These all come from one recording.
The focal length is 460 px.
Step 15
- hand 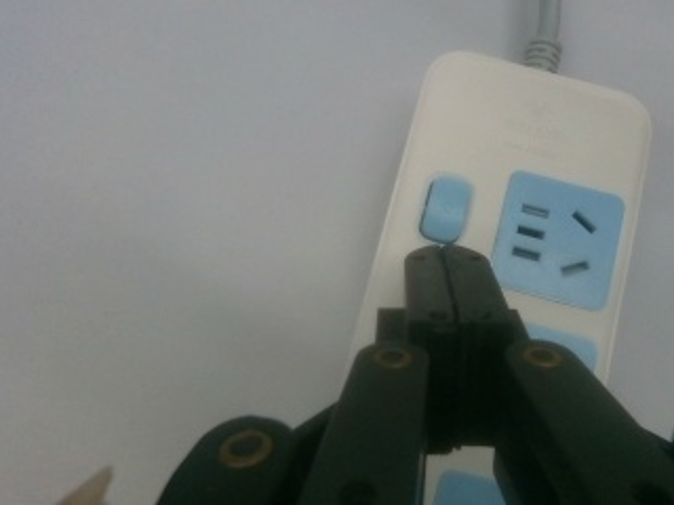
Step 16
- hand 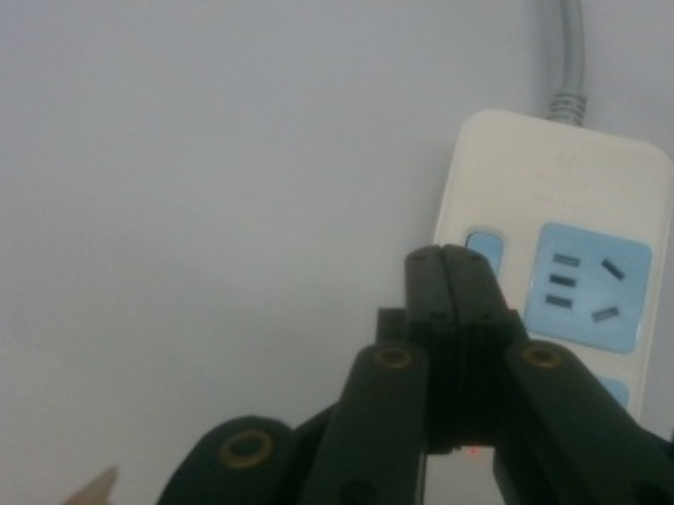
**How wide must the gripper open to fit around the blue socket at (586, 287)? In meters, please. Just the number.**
0.034

